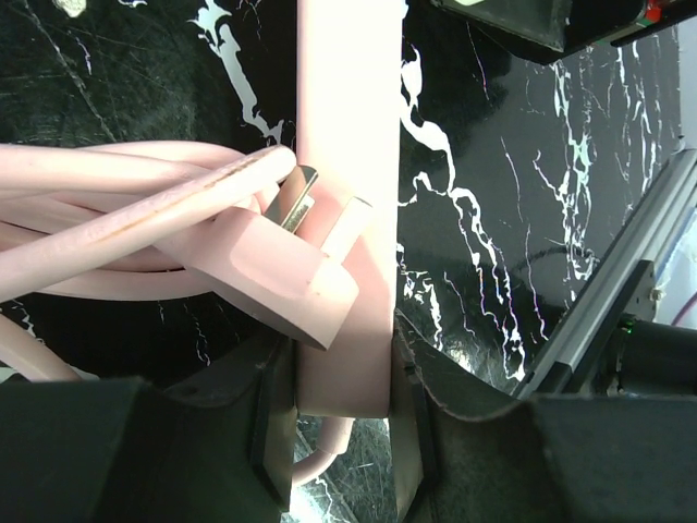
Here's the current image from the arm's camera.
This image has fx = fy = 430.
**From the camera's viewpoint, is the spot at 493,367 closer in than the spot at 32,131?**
no

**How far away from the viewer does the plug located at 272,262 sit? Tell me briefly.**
About 9.1 centimeters.

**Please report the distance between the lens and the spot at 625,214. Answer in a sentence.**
It's 37.3 centimeters away.

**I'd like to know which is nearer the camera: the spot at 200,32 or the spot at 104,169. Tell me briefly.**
Looks like the spot at 104,169.

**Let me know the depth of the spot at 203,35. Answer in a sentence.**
The camera is 12.4 centimeters from the spot at 203,35.

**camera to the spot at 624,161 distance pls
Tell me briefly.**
Depth: 35.7 centimeters.

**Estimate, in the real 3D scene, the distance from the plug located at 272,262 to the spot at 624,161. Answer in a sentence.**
They're about 37.5 centimeters apart.

